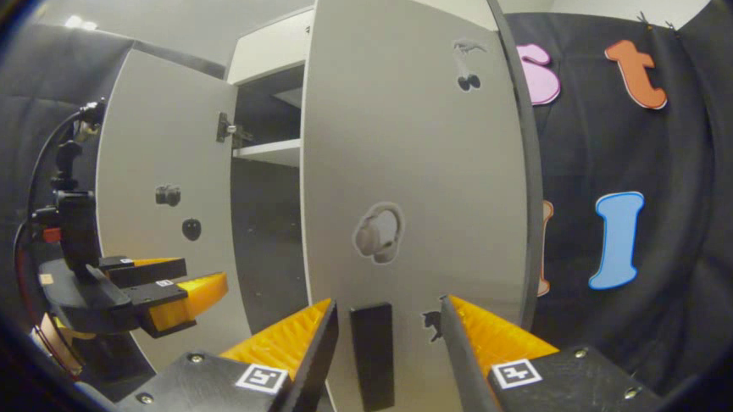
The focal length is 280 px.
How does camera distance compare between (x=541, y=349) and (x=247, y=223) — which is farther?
(x=247, y=223)

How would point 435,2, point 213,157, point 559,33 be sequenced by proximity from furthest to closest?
point 559,33 > point 213,157 > point 435,2

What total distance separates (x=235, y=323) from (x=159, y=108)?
0.459 metres

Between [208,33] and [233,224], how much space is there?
0.912 metres

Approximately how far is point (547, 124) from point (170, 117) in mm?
857

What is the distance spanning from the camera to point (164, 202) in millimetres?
347

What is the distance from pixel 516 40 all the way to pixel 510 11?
0.178 m

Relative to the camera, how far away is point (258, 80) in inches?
17.95

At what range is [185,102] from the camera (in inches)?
14.14

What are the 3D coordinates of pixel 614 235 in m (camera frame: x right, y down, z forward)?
(0.648, 0.104, 0.497)

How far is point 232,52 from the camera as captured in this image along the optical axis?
1.544 feet

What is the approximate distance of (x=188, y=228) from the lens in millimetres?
389

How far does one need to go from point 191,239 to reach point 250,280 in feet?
0.576

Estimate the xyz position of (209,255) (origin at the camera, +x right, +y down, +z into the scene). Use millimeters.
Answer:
(-281, 104, 427)

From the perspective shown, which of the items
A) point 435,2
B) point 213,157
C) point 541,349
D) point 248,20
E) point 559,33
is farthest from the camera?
point 248,20

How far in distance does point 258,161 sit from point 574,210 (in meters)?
0.786

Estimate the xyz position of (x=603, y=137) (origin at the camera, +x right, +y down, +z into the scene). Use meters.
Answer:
(0.627, -0.195, 0.501)

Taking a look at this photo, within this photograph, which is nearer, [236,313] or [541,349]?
[541,349]

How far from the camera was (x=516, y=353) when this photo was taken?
0.264 ft

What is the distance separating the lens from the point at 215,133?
0.434 meters

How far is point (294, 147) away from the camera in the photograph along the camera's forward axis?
1.431 ft

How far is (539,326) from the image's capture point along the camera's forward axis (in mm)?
628

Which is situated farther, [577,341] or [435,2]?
[577,341]
